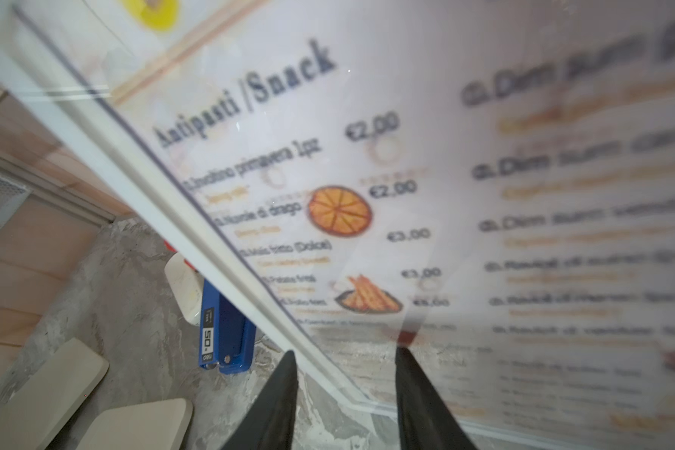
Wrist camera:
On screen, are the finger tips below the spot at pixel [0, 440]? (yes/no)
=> No.
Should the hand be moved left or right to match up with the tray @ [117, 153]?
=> Left, that's it.
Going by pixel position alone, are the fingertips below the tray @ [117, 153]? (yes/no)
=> Yes.
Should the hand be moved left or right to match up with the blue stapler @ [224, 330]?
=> Left, that's it.
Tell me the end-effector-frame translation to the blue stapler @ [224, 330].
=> Shift 11.0 centimeters to the left, 9.2 centimeters down and 9.5 centimeters forward.
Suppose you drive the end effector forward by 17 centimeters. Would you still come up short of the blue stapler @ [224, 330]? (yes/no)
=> No
